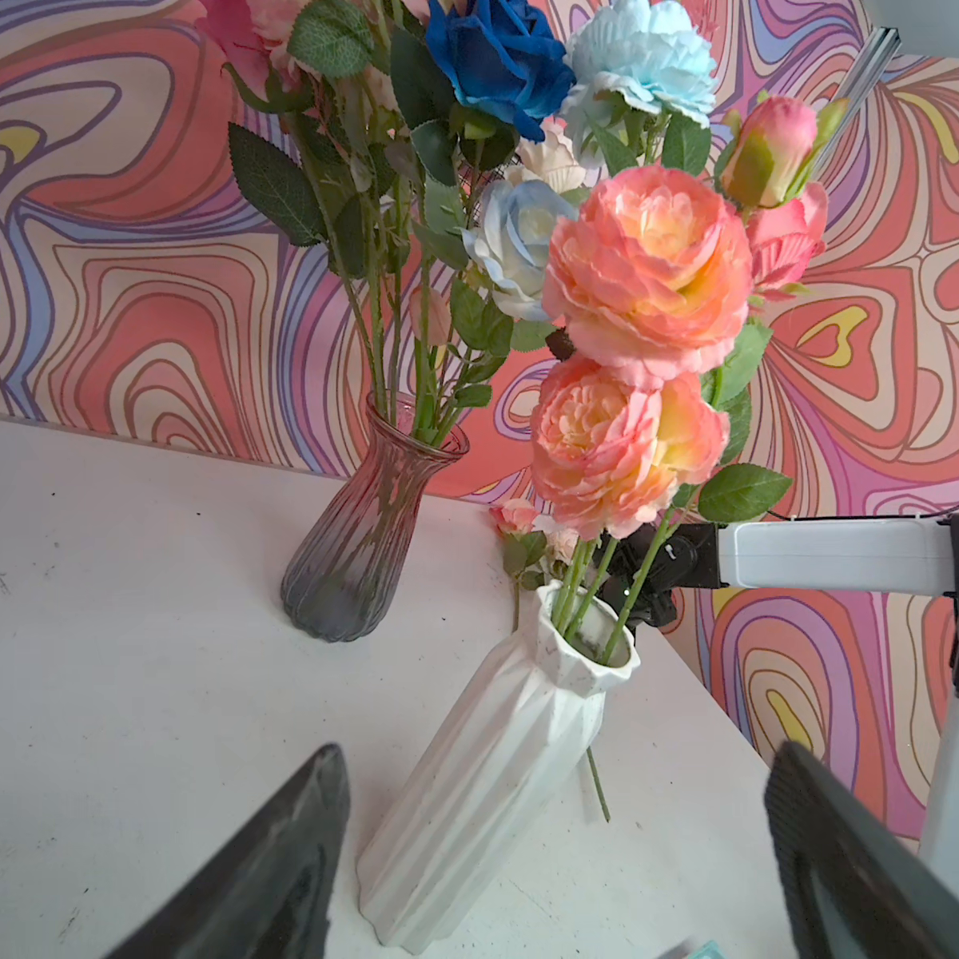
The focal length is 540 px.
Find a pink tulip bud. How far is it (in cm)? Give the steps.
Pixel: (774, 145)
Opposite edges: (736, 139), (800, 166)
Span in the image = √((800 - 736)² + (166 - 139)²) = 69 px
Actual span ≈ 2.2 cm
Depth = focal length × actual span / span in the image = 540 × 2.2 / 69 = 17.2 cm
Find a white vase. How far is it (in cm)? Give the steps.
Pixel: (514, 737)
Opposite edges: (433, 738), (539, 810)
Span in the image = √((539 - 433)² + (810 - 738)²) = 128 px
Actual span ≈ 7.5 cm
Depth = focal length × actual span / span in the image = 540 × 7.5 / 128 = 31.6 cm
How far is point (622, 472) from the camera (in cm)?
19.3
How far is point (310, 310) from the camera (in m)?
0.655
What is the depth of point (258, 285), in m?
0.610
